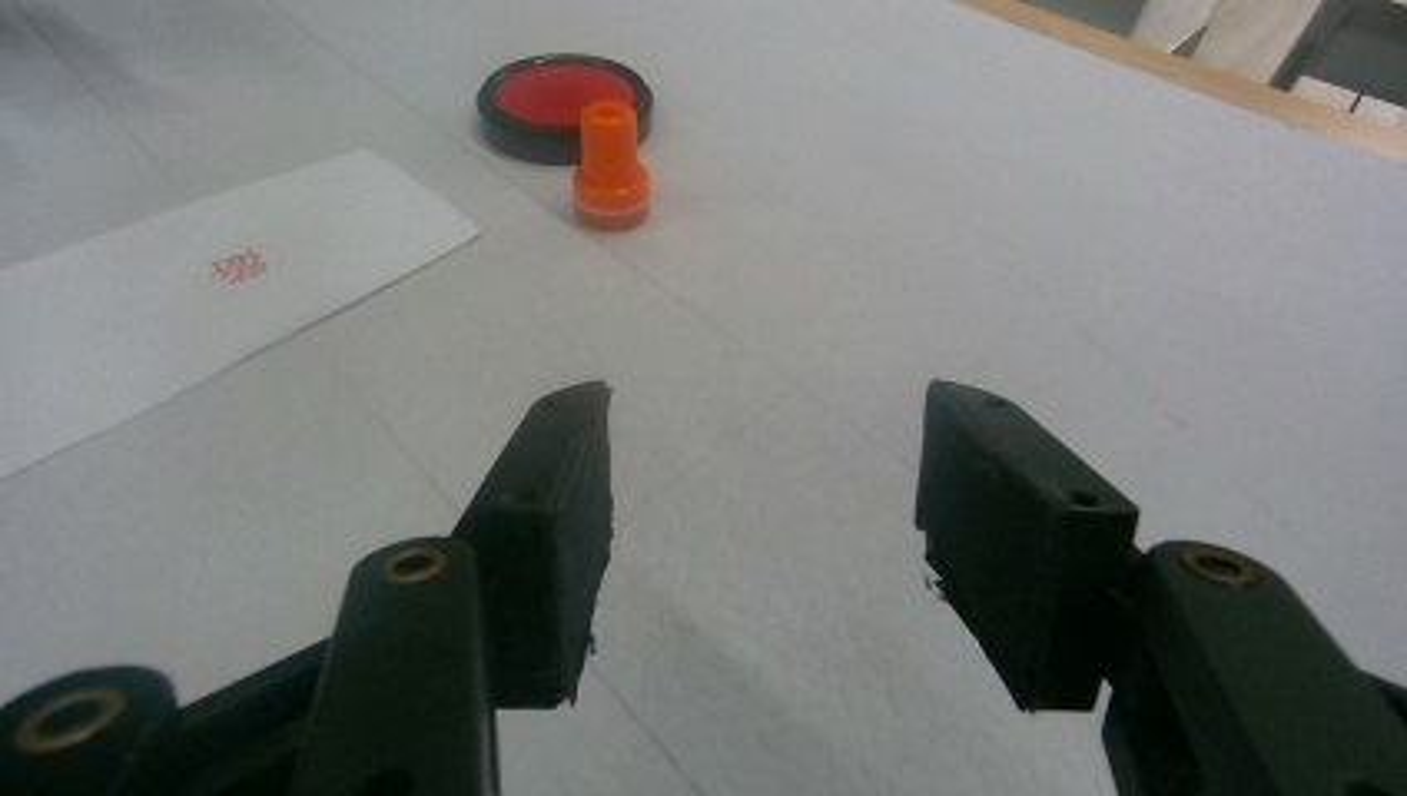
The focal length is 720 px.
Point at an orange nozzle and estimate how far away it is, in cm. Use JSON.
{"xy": [612, 177], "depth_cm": 23.5}
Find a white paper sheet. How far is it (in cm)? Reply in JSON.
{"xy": [144, 306], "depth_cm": 20.9}
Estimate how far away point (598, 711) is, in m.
0.14
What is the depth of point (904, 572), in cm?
16.6
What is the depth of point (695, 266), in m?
0.24
